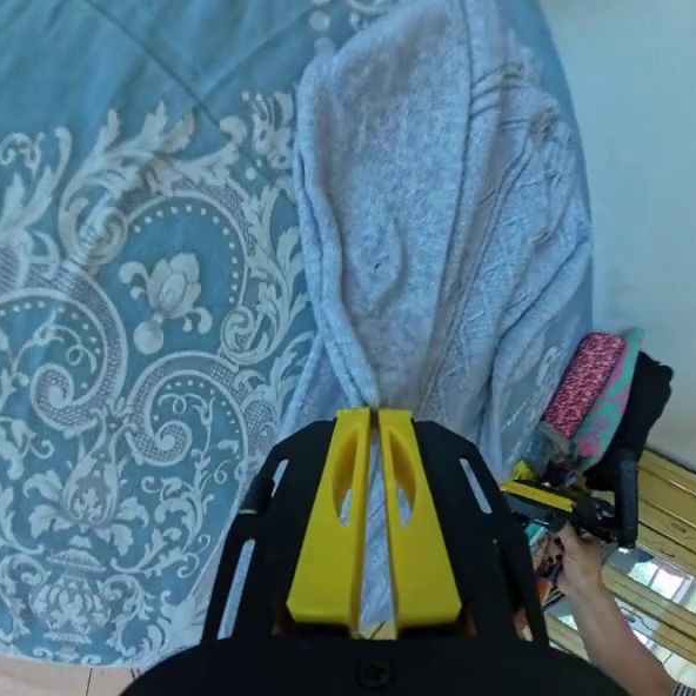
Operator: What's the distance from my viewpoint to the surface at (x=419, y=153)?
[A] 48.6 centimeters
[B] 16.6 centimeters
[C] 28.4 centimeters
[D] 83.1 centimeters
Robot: C
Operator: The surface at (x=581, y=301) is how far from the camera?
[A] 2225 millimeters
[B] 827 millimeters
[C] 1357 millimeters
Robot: B
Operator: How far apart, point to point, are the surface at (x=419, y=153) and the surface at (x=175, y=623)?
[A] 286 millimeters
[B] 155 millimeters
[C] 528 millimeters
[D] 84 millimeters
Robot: C
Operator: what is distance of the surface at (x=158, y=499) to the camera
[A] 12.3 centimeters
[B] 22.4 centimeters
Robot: B
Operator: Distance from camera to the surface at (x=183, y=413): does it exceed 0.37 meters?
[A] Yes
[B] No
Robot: B
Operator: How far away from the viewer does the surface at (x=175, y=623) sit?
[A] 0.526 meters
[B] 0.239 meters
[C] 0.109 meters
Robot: B
